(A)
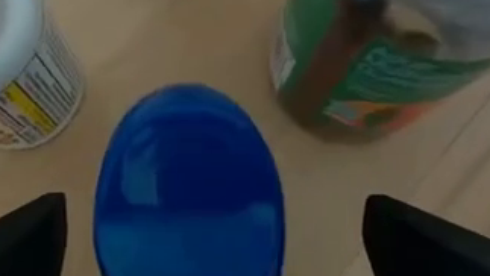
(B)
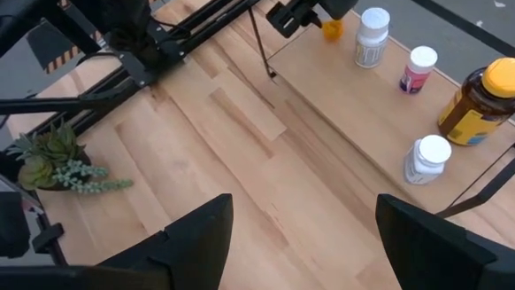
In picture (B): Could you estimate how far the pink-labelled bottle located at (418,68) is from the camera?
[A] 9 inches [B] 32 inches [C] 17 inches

C

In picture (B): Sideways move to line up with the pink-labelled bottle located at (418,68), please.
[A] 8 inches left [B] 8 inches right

B

